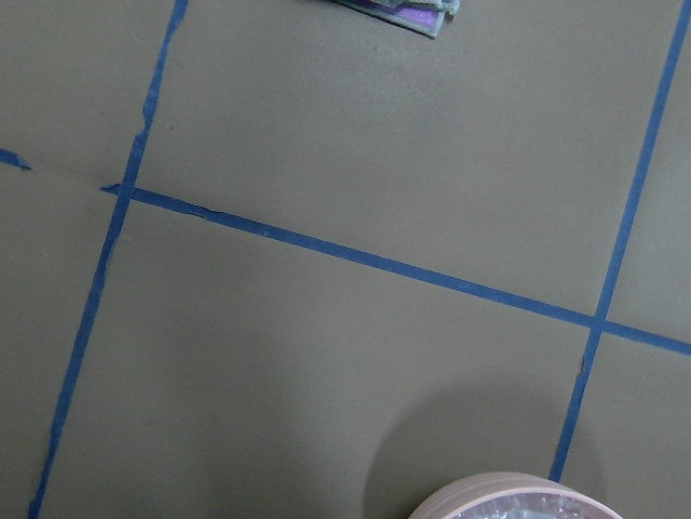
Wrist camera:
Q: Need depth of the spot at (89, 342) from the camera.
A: 15.4 in
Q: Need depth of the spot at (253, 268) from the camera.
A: 15.8 in
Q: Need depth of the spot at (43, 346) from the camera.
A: 15.3 in
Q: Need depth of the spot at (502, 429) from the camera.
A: 16.5 in
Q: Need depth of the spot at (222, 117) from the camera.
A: 15.6 in
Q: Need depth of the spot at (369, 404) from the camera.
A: 16.2 in
